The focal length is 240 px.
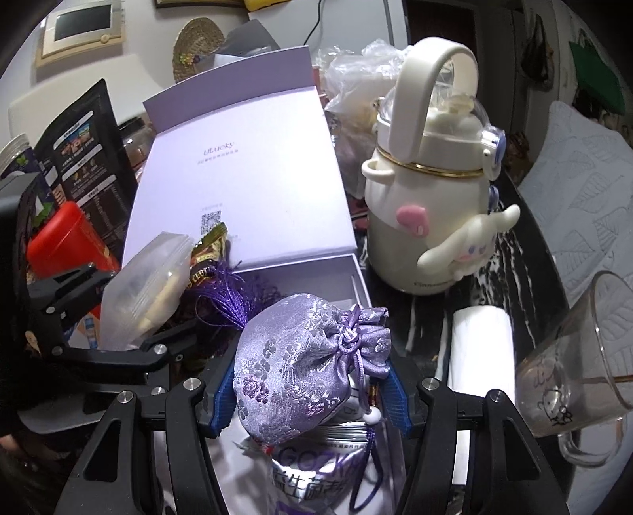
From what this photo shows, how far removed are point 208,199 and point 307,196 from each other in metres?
0.089

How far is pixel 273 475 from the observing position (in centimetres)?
8.2

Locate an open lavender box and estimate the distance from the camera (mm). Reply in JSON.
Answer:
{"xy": [301, 273], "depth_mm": 182}

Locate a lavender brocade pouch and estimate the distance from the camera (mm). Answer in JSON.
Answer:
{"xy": [301, 365], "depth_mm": 79}

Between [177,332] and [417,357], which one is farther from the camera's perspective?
[417,357]

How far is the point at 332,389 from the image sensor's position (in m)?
0.076

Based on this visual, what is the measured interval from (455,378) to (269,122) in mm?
282

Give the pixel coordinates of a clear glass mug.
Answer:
(578, 380)

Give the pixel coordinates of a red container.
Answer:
[67,238]

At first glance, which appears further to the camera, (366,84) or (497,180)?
(497,180)

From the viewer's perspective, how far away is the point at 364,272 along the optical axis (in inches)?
8.96

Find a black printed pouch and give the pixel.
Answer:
(87,151)

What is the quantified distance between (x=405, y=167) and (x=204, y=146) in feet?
0.683

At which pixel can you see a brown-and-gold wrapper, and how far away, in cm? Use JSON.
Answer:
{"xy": [208, 248], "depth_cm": 15.5}

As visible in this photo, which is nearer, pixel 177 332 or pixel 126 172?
pixel 177 332

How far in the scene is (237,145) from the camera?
0.698ft

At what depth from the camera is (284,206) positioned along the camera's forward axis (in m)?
0.186

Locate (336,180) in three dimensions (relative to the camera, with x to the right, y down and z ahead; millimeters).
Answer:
(20, -72, 187)

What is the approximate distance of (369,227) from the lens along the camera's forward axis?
18.7 centimetres

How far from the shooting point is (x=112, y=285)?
0.359 ft

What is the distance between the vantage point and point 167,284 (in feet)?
0.371

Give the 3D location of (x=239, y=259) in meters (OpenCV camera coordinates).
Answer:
(-0.054, -0.008, 0.178)

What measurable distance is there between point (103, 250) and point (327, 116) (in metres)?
0.314
